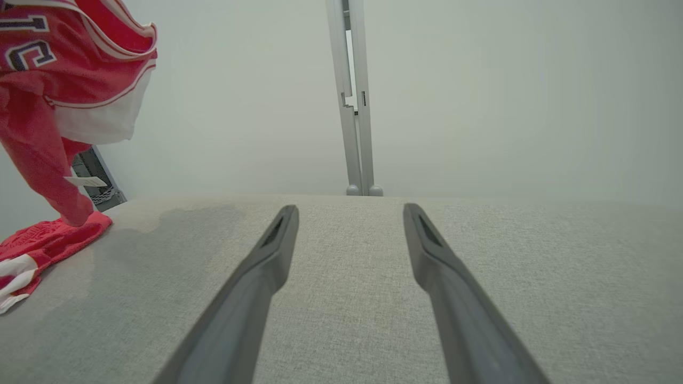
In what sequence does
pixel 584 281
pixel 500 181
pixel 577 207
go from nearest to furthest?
pixel 584 281, pixel 577 207, pixel 500 181

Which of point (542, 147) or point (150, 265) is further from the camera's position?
point (542, 147)

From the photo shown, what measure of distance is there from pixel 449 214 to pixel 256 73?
2.009 feet

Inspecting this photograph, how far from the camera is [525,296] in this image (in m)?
0.233

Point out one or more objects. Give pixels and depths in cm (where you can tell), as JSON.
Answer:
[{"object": "dark crate", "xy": [108, 198], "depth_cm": 102.3}, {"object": "garment", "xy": [54, 70]}]

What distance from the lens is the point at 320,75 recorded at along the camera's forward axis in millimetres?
661

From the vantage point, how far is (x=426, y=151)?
2.236 ft

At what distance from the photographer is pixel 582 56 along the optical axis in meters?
0.512

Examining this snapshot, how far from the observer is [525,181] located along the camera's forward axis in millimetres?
654

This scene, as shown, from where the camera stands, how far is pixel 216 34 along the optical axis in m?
0.679

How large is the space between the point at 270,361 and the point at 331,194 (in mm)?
623

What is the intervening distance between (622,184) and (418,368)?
0.760 m

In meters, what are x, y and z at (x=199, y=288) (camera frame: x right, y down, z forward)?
(-0.154, 0.106, 0.286)

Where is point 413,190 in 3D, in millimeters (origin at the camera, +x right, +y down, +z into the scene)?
(206, -3, 741)

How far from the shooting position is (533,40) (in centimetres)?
52.1

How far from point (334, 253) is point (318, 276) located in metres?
0.038

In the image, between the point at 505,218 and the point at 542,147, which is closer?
the point at 505,218

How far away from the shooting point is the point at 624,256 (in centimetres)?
26.3
